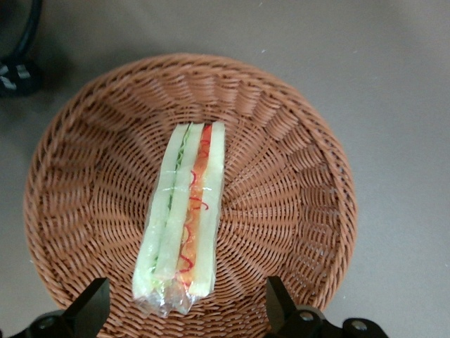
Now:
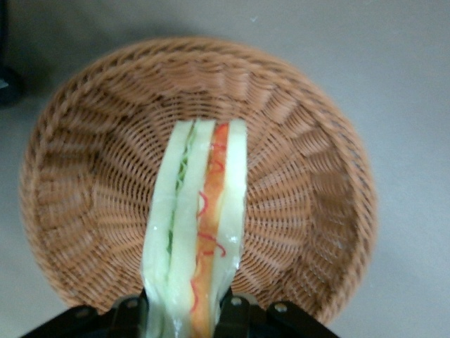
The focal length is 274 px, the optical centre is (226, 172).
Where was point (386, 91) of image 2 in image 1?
[364, 123]
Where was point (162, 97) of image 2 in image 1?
[175, 104]
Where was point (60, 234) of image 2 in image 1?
[58, 224]
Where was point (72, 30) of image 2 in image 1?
[98, 35]
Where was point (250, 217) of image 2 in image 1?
[243, 222]
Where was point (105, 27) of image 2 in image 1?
[130, 37]
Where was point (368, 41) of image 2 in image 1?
[352, 81]
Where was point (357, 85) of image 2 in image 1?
[342, 116]
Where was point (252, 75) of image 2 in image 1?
[262, 94]
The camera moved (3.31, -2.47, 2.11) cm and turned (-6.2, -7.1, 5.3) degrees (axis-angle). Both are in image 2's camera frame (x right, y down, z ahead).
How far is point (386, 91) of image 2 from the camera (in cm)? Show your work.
Match in image 1: (364, 123)
Lens distortion: small
With the camera's turn undone = (364, 123) rotated by (6.2, 7.1, -5.3) degrees = (407, 71)
Parallax in x = 407 - 386 = 21 px
Pixels from centre = 407 - 226 = 181 px
Depth = (focal length * move right - pixels from centre * move ahead) / parallax = (274 * 3.31 - 181 * 2.11) / 21 = (906.94 - 381.91) / 21 = 525.03 / 21 = 25.0 cm
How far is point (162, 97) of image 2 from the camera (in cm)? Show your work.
Match in image 1: (175, 104)
Lens distortion: small
With the camera's turn undone = (175, 104) rotated by (6.2, 7.1, -5.3) degrees = (201, 77)
Parallax in x = 201 - 162 = 39 px
Pixels from centre = 201 - 226 = -25 px
Depth = (focal length * move right - pixels from centre * move ahead) / parallax = (274 * 3.31 - (-25) * 2.11) / 39 = (906.94 - (-52.75)) / 39 = 959.69 / 39 = 24.6 cm
